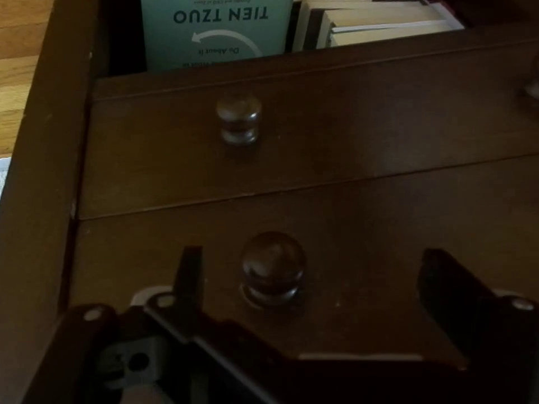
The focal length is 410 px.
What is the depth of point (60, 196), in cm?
21.9
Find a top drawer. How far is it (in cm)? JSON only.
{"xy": [394, 116], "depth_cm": 25.0}
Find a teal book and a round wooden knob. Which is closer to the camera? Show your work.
Teal book: at (202, 32), depth ~ 45.4 cm
Round wooden knob: at (272, 254), depth ~ 17.2 cm
Compare the depths: 17.2 < 45.4
Closer: round wooden knob
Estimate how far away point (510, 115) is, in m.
0.24
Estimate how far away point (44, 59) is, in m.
0.30
